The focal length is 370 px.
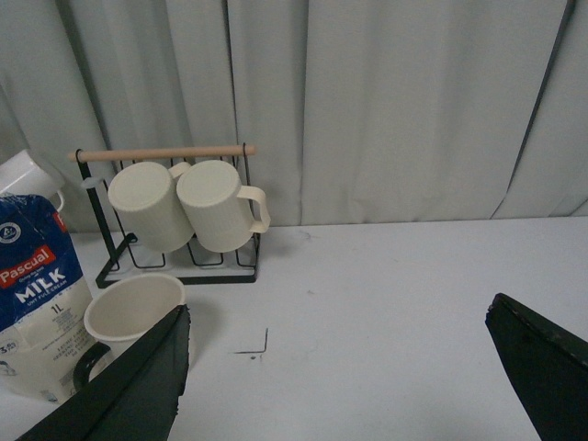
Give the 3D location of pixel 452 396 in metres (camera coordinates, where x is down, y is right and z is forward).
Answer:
(0.169, 0.155, 0.357)

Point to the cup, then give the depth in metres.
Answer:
(131, 313), 0.396 metres

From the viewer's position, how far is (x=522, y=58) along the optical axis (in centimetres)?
47.0

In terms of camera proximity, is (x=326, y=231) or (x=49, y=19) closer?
(x=49, y=19)

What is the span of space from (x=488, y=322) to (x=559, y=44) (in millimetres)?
530

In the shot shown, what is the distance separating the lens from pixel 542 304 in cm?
46.5

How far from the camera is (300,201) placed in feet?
1.980

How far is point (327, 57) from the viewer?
465mm

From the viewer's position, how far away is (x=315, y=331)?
43.4 cm

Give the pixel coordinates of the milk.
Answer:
[37,294]

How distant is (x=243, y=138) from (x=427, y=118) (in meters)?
0.264

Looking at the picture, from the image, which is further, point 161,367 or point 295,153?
point 295,153

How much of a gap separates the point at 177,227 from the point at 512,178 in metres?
0.517

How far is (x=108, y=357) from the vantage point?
35.1 centimetres

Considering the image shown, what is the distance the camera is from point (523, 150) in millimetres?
554

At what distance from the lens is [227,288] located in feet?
1.660

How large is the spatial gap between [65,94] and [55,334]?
0.332m

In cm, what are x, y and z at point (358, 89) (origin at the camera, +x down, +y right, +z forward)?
(-18.2, 8.6, 48.9)

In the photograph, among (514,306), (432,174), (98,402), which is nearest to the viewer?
(98,402)
